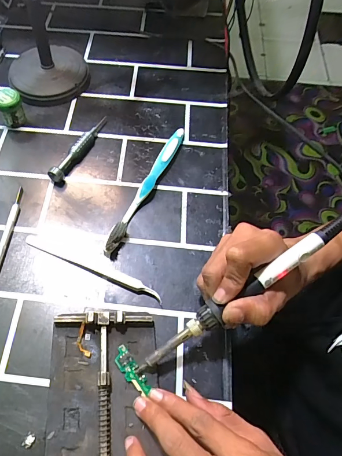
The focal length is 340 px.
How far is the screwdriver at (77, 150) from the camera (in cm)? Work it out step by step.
Edges: (106, 121), (51, 181)
Real size across the line of sight ≈ 9.6 cm
Apparent size = √((106 - 51)² + (181 - 121)²) = 81 px
Depth = focal length × real size / apparent size = 340 × 9.6 / 81 = 40.3 cm
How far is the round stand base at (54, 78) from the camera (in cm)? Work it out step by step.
Edges: (8, 74), (89, 74)
Real size across the line of sight ≈ 10.9 cm
Apparent size = 89 - 8 = 81 px
Depth = focal length × real size / apparent size = 340 × 10.9 / 81 = 45.8 cm
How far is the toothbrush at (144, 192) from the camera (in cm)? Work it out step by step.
Edges: (183, 128), (105, 256)
Real size across the line of sight ≈ 16.5 cm
Apparent size = √((183 - 105)² + (256 - 128)²) = 150 px
Depth = focal length × real size / apparent size = 340 × 16.5 / 150 = 37.4 cm
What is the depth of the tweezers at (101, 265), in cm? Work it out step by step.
Edges: (26, 237), (159, 296)
Real size across the line of sight ≈ 14.4 cm
Apparent size = √((159 - 26)² + (296 - 237)²) = 145 px
Depth = focal length × real size / apparent size = 340 × 14.4 / 145 = 33.8 cm
